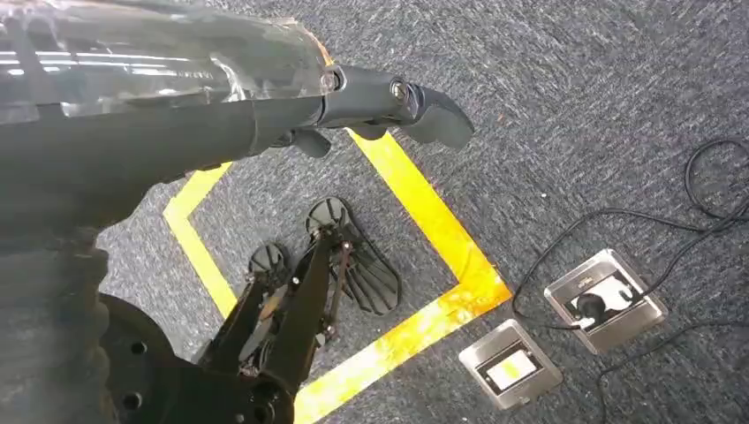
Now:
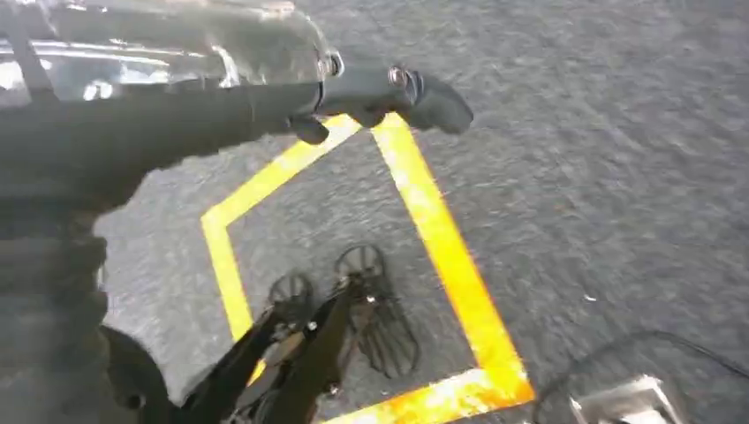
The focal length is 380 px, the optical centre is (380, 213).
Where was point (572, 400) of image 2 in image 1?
[544, 287]
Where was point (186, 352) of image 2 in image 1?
[182, 345]
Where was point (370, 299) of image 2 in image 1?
[346, 245]
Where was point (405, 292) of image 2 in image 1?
[378, 233]
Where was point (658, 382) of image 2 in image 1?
[611, 251]
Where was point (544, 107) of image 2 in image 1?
[469, 26]
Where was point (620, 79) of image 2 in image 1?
out of view
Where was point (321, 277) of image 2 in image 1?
[295, 239]
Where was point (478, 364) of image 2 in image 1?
[457, 280]
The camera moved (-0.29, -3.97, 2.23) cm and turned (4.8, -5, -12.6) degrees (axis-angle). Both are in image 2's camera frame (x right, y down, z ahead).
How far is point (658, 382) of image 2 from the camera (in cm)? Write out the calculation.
Same point in image 1: (611, 251)
Lens distortion: small
Without the rotation = (611, 251) rotated by (-4.8, 5, 12.6) degrees = (645, 344)
Parallax in y = 344 - 382 = -38 px
Pixels from centre = 344 - 213 = 131 px
Depth = (focal length · move down - pixels from centre · move ahead) / parallax = (380 · (-3.97) - 131 · 2.23) / (-38) = (-1508.6 - 292.13) / (-38) = -1800.73 / (-38) = 47.4 cm
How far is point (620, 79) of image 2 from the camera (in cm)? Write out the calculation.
Same point in image 1: out of view, so can't triangulate
Depth ≈ 52.0 cm
